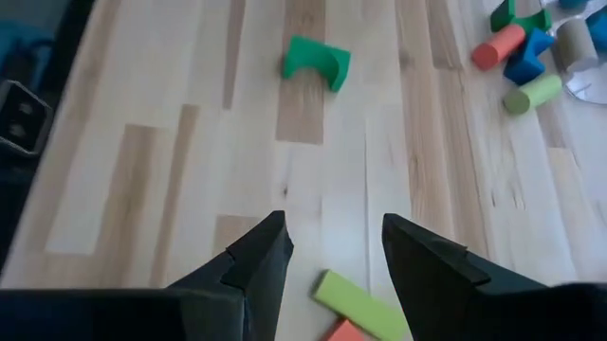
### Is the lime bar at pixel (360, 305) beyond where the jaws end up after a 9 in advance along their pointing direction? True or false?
false

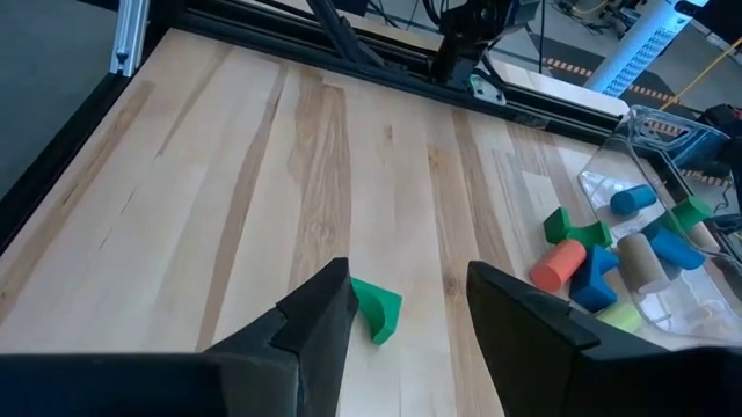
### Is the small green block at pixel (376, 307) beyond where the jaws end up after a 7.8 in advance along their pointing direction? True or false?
false

